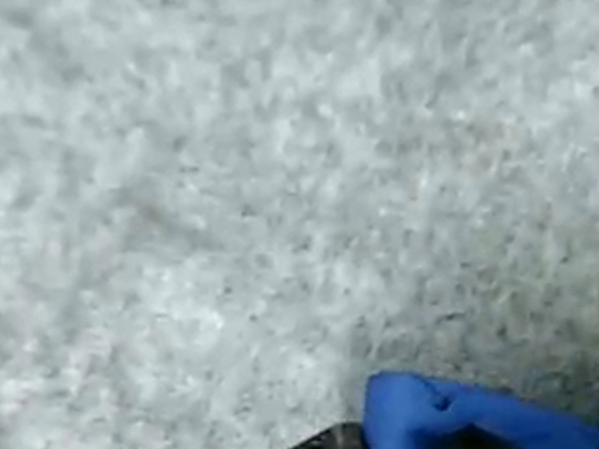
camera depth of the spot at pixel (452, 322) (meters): 0.12
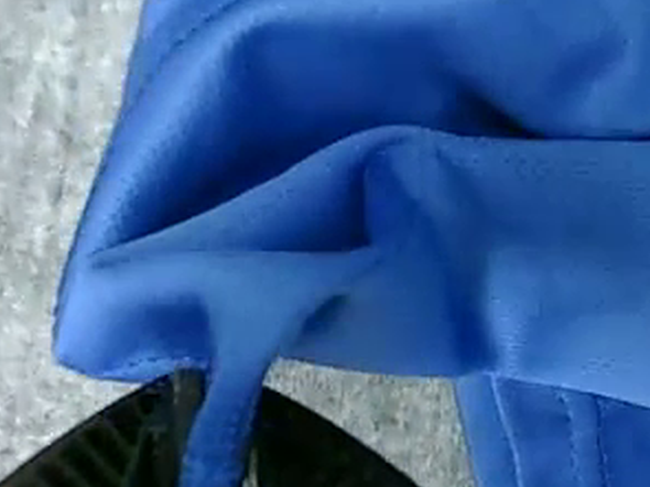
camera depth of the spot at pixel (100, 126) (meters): 0.15
